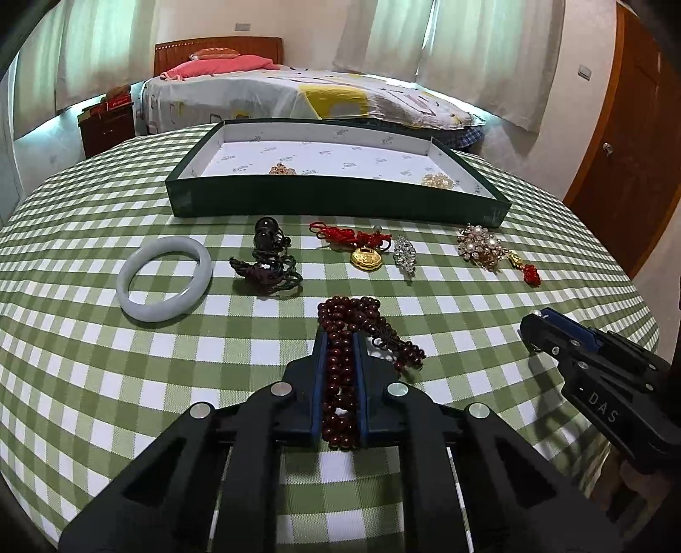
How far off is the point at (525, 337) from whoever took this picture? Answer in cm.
14.4 centimeters

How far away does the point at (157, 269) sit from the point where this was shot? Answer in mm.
146 millimeters

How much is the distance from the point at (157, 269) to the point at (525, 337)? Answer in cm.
25.5 centimeters

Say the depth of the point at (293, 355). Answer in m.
0.124 meters

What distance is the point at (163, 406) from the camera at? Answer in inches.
3.5 inches

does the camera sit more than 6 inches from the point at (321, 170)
Yes

